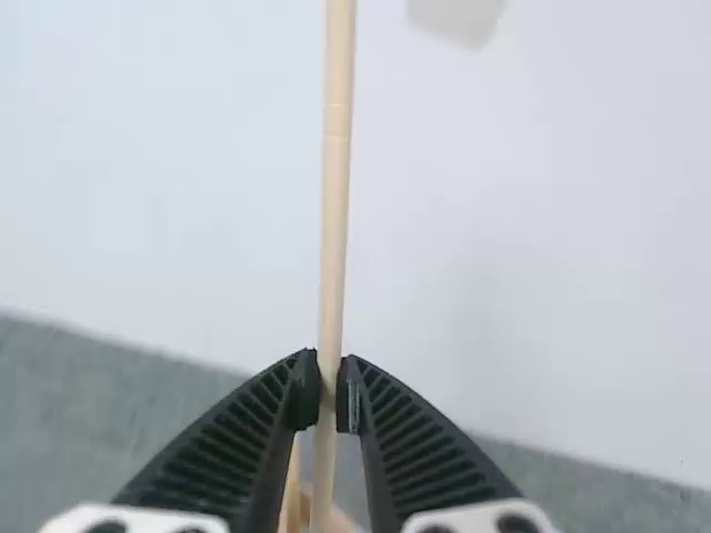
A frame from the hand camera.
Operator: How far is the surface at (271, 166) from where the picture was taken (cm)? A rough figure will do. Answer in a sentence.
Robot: I'd say 39 cm.
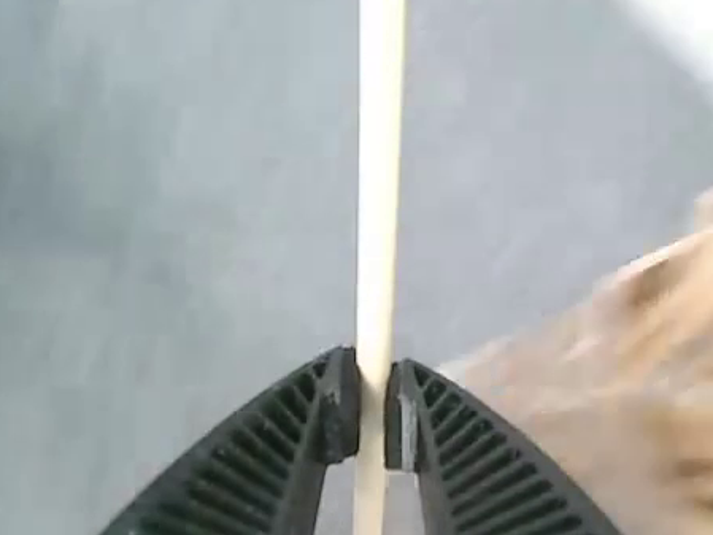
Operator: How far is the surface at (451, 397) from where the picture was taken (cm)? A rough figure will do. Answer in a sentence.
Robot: I'd say 12 cm.
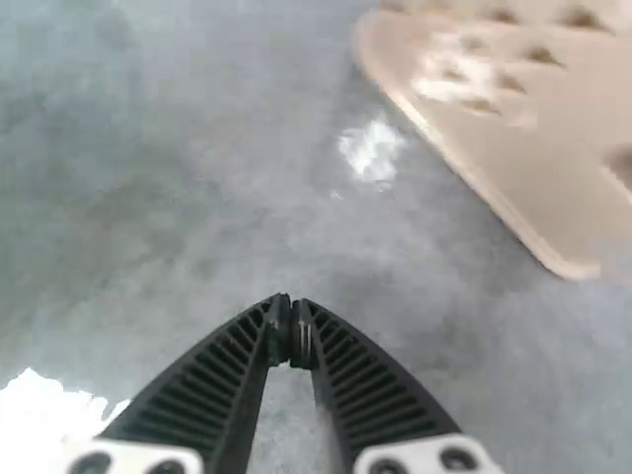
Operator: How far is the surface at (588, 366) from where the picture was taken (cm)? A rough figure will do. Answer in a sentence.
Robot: I'd say 18 cm.
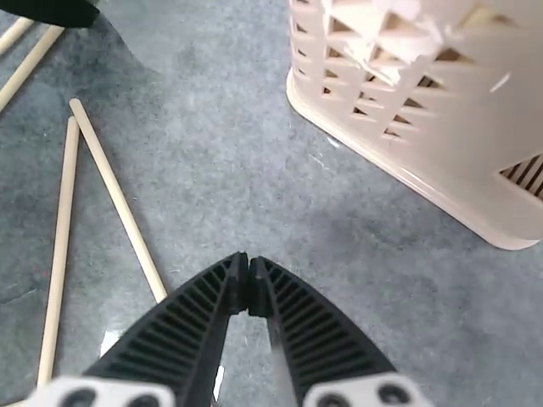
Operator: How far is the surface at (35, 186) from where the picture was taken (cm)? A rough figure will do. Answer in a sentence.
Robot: I'd say 20 cm.
